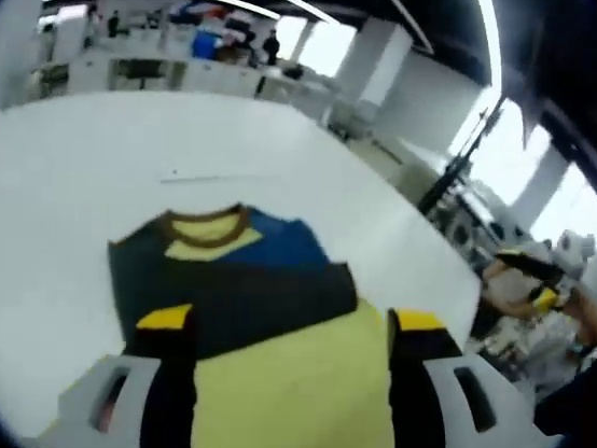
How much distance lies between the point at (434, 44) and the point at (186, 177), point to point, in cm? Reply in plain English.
A straight line from the point at (434, 44) to the point at (186, 177) would be 572.1 centimetres long.

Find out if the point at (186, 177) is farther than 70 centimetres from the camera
No.

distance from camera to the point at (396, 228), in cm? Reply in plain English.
Along the camera's viewing axis, the point at (396, 228) is 57.4 centimetres out.

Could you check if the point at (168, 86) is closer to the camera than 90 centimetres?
No.

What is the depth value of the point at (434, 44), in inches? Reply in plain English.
Relative to the camera, the point at (434, 44) sits at a depth of 124.8 inches.

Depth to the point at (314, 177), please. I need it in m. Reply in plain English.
The depth of the point at (314, 177) is 0.595 metres.

